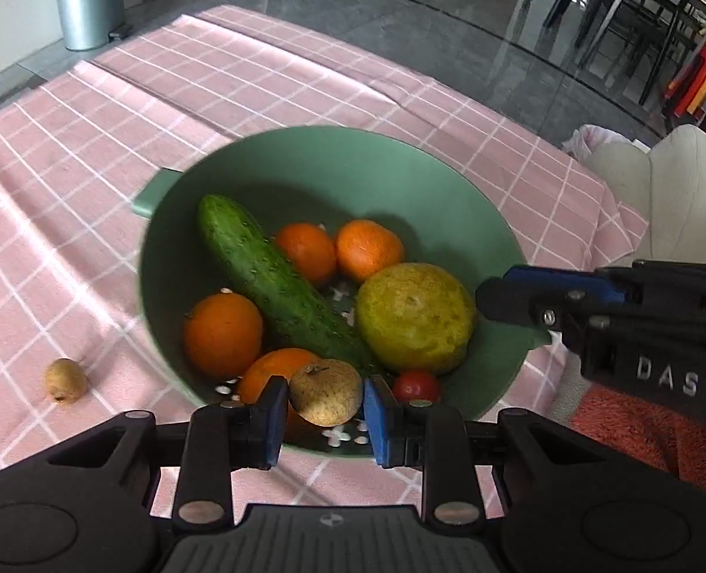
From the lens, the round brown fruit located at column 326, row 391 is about 0.147 m away.
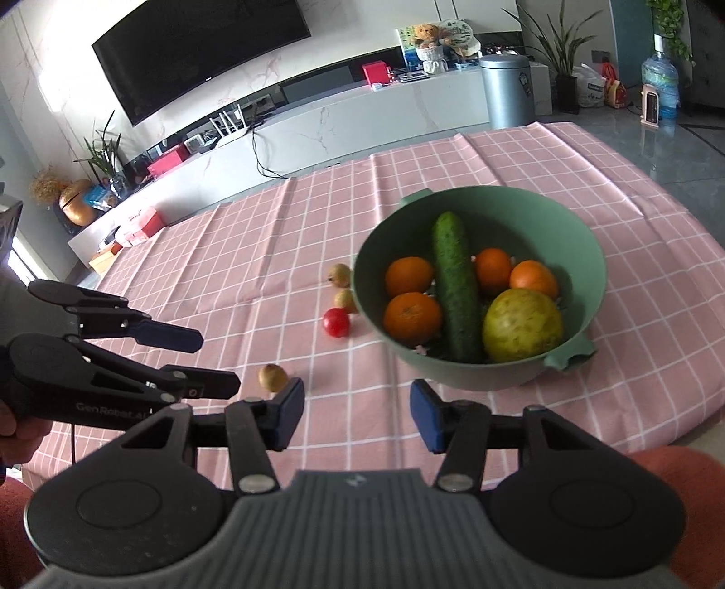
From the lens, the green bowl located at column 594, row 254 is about 0.212 m away.
